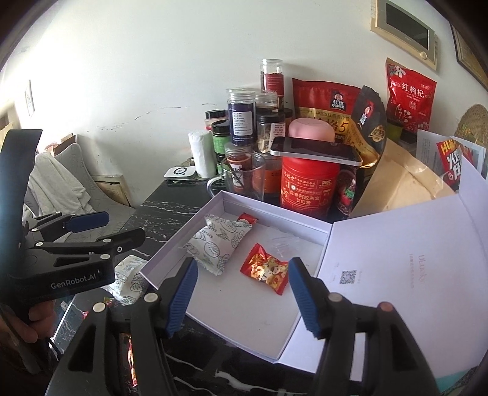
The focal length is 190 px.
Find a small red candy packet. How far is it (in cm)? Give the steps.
Location: (260, 266)
Opposite edges: (260, 281), (275, 257)
Span in pixels = sqrt((275 - 260)^2 + (281 - 257)^2) = 28 px
Actual span: about 4.6 cm
Distance from the camera = focal length * actual span / span in pixels = 190 * 4.6 / 28 = 31.2 cm
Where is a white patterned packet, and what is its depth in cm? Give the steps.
Location: (214, 244)
Opposite edges: (201, 228), (234, 250)
Span in pixels = sqrt((234 - 201)^2 + (250 - 228)^2) = 40 px
Actual span: about 6.7 cm
Distance from the camera = focal length * actual span / span in pixels = 190 * 6.7 / 40 = 31.8 cm
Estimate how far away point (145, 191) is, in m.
0.90
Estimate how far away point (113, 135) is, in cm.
71.5
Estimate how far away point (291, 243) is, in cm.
34.7
